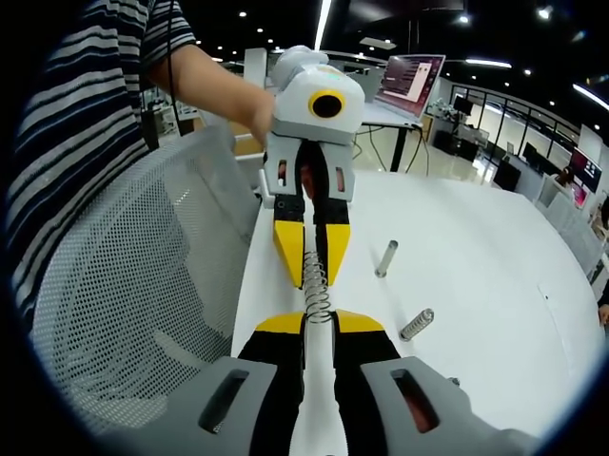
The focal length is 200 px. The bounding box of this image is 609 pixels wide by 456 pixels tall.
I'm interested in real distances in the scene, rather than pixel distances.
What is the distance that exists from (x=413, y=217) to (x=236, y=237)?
1.093 ft

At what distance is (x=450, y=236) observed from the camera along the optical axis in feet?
1.09

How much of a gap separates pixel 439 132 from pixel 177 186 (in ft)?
17.24

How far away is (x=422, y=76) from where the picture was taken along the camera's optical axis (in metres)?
0.42

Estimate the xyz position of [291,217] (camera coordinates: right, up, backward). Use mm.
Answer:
(-16, 5, -148)

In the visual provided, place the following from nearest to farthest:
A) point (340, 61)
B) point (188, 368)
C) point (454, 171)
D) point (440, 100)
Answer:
point (188, 368) < point (454, 171) < point (440, 100) < point (340, 61)

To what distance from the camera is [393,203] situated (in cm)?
40.6

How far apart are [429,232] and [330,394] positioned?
1.052 feet

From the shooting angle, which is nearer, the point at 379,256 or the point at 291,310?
the point at 291,310

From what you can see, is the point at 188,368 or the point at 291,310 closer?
the point at 188,368

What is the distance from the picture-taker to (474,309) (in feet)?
0.67

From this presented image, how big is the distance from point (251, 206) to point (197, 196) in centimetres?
12.6

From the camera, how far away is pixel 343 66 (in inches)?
167.76

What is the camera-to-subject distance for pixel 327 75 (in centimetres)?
11.0

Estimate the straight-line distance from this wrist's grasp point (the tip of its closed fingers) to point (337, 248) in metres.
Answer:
0.05

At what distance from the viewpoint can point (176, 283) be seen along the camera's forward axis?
0.17 m

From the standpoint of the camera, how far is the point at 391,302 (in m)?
0.23

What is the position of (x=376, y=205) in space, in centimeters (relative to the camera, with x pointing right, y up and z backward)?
(12.8, 3.7, -39.8)

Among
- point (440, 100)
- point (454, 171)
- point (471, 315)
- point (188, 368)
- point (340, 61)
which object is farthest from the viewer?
point (340, 61)

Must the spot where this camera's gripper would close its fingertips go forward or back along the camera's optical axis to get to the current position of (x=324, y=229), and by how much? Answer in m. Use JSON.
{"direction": "forward", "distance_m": 0.029}

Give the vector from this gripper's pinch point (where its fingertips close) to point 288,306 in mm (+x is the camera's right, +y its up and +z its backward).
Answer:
(-33, -34, -94)

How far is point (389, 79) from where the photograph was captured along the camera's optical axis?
588 mm

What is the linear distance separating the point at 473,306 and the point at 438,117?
5.21m

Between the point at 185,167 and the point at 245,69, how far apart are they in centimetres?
599.8

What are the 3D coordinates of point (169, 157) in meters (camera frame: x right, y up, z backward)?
(-0.182, 0.085, -0.198)

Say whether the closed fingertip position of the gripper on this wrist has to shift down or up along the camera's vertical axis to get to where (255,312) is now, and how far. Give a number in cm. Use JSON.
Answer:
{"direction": "down", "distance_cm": 3.9}

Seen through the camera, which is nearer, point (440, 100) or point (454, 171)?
point (454, 171)
